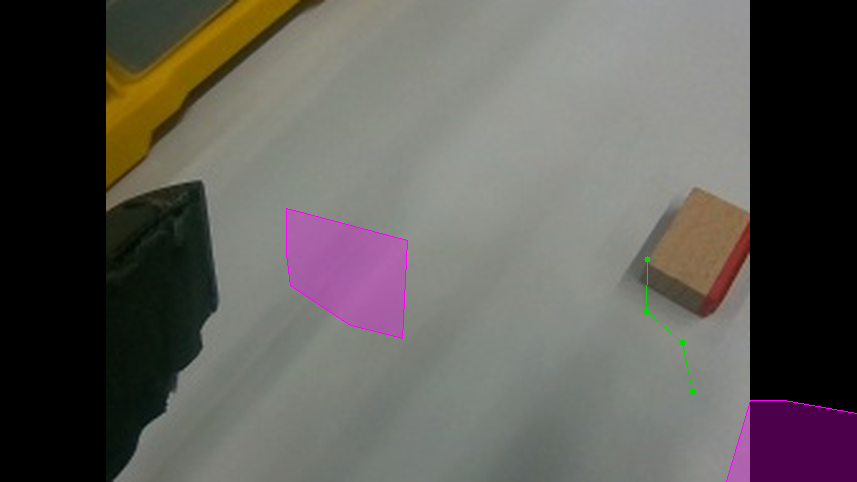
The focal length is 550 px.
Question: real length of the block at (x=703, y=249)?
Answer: Estimated 3.7 centimetres.

